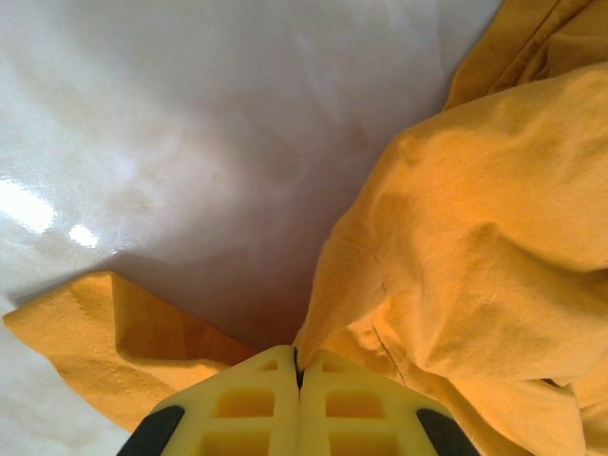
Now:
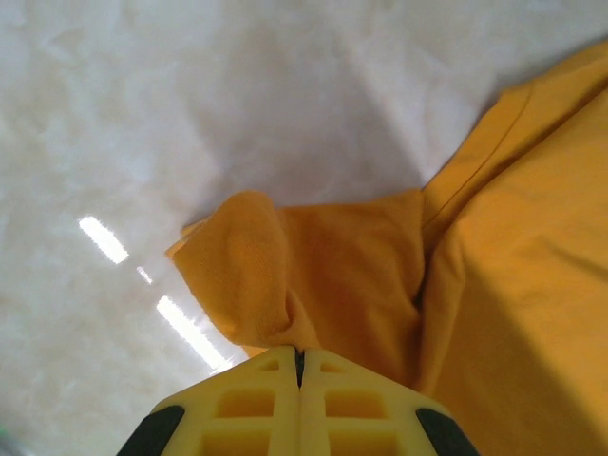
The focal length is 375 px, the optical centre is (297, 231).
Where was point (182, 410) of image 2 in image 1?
on the gripper
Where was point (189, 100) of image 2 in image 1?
[16, 56]
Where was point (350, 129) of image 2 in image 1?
[324, 65]
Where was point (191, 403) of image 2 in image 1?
on the gripper
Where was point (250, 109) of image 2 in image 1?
[143, 57]
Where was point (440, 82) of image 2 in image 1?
out of view
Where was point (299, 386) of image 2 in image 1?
on the gripper
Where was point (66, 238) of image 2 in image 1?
out of view
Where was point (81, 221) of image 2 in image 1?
out of view
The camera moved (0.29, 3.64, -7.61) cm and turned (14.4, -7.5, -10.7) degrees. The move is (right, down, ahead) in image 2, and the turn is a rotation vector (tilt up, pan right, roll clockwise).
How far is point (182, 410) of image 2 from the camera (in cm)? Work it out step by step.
Same point in image 1: it moves with the camera, so can't triangulate
Depth ≈ 6.3 cm
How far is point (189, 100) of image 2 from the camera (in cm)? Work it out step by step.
Same point in image 1: (16, 56)
Lens distortion: small
Without the rotation = (16, 56) rotated by (-14.4, 7.5, 10.7) degrees = (128, 133)
Parallax in x = 128 − 189 = -61 px
Pixels from centre = 128 − 297 = -169 px
Depth = (focal length × move right − pixels from centre × move ahead) / parallax = (375 × 0.29 − (-169) × (-7.61)) / (-61) = (108.75 − 1286.09) / (-61) = -1177.34 / (-61) = 19.3 cm
